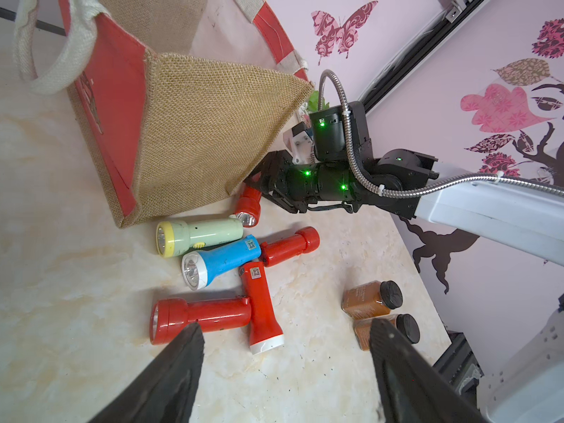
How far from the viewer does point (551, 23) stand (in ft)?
1.69

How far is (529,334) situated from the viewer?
0.58 meters

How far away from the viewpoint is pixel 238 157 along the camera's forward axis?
1.104ft

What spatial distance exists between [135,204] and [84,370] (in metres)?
0.17

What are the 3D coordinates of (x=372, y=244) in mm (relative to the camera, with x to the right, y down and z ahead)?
(241, 82, 628)

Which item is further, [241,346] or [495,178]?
[241,346]

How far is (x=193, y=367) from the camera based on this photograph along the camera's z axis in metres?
0.09

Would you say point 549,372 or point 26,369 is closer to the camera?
point 26,369

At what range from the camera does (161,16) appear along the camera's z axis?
0.33 metres

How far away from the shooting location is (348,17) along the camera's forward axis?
0.59 m

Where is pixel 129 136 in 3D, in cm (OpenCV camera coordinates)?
(-14.2, -6.6, 22.0)

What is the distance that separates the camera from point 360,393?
1.369 ft

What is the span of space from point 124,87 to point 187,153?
0.08m

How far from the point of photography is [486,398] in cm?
35.9

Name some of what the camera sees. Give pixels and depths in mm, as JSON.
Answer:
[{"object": "tan burlap tote bag", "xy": [192, 139], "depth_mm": 245}]

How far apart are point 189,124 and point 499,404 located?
51.3 centimetres

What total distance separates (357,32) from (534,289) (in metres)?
0.76

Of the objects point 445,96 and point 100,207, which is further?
point 445,96
